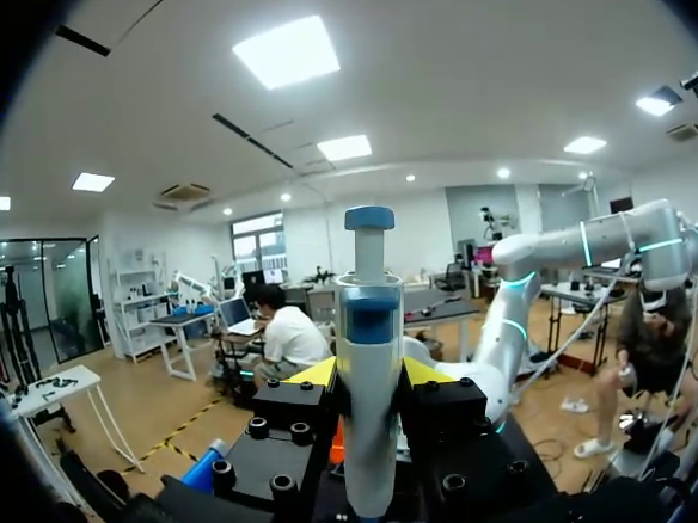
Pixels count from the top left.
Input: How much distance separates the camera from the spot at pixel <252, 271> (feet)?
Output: 18.3
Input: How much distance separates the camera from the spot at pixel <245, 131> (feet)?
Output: 7.2
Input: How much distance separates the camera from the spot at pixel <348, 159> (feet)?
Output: 11.4
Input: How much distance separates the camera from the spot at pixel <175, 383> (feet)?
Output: 7.5
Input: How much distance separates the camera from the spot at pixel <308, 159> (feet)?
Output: 10.7
